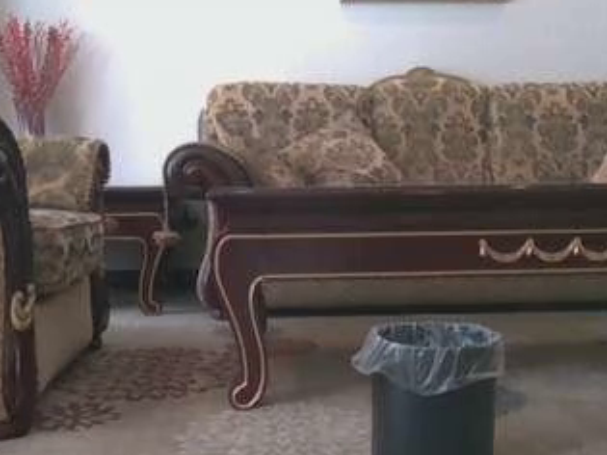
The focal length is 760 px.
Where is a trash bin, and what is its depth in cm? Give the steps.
Pixel: (434, 373)
Opposite edges: (372, 410), (494, 410)
Size in pixels = 494 − 372 = 122 px
True size ≈ 20.1 cm
Distance from the camera = focal length × true size / size in pixels = 760 × 20.1 / 122 = 125.2 cm
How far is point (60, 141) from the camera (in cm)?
228.5
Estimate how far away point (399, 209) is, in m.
1.696
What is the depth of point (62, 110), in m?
3.631
